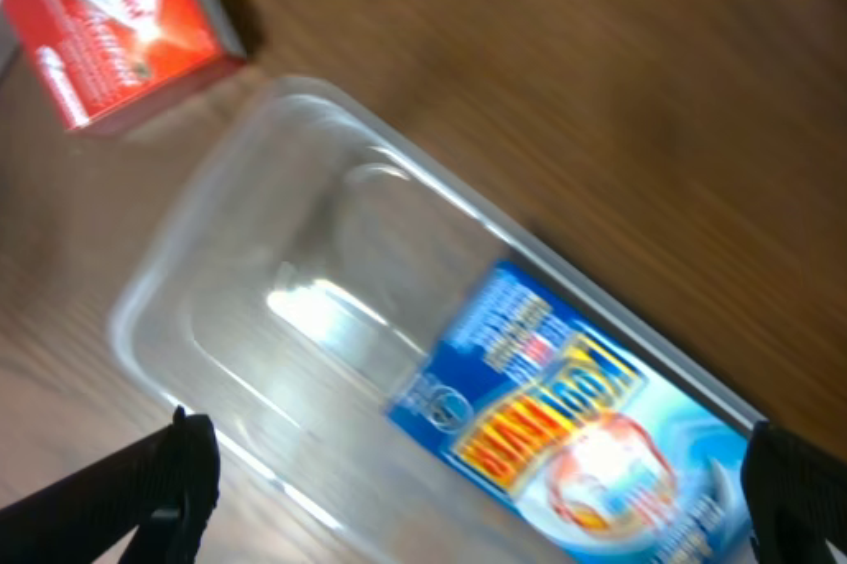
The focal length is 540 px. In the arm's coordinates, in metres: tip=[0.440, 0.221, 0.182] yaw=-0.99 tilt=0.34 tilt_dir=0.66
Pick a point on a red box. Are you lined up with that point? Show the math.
Red box: at (127, 35)
Going straight down, the gripper lands at: (489, 308)
Error right in the picture ≈ -0.173 m
Error up in the picture ≈ 0.129 m
Picture right, in the arm's axes = (cos(yaw), sin(yaw)) = (cos(-0.99), sin(-0.99)) = (0.549, -0.836)
Picture up, in the arm's axes = (-sin(yaw), cos(yaw)) = (0.836, 0.549)
Move = error right × picture right + error up × picture up = -0.173 × (0.549, -0.836) + 0.129 × (0.836, 0.549) = (0.013, 0.215) m
New position = tip + move = (0.440, 0.221) + (0.013, 0.215) = (0.453, 0.436) m
Length of the move = √(0.013² + 0.215²) = 0.215 m
Lined up (within 0.02 m)? 0.215 ≥ 0.02, so no
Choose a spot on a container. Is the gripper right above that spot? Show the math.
Container: at (328, 249)
Going straight down, the gripper lands at: (489, 308)
Error right in the picture ≈ -0.088 m
Error up in the picture ≈ 0.027 m
Picture right, in the arm's axes = (cos(yaw), sin(yaw)) = (cos(-0.99), sin(-0.99)) = (0.549, -0.836)
Picture up, in the arm's axes = (-sin(yaw), cos(yaw)) = (0.836, 0.549)
Move = error right × picture right + error up × picture up = -0.088 × (0.549, -0.836) + 0.027 × (0.836, 0.549) = (-0.026, 0.088) m
New position = tip + move = (0.440, 0.221) + (-0.026, 0.088) = (0.414, 0.309) m
Length of the move = √((-0.026)² + 0.088²) = 0.092 m
Lined up (within 0.02 m)? 0.092 ≥ 0.02, so no
